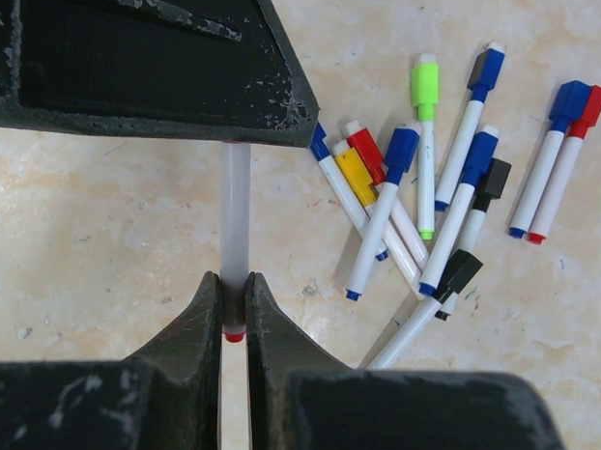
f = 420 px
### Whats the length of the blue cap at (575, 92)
About 0.032 meters

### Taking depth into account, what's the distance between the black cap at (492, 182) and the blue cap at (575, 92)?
About 0.079 meters

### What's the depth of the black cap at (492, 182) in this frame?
About 0.253 meters

